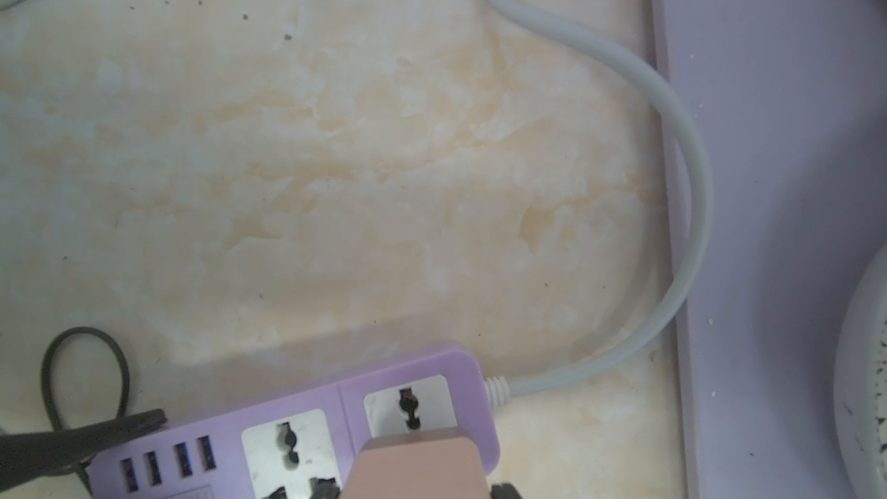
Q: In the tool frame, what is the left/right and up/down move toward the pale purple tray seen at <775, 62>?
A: 6.5 inches to the right / 4.3 inches up
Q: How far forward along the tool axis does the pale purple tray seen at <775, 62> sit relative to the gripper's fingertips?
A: 4.7 inches
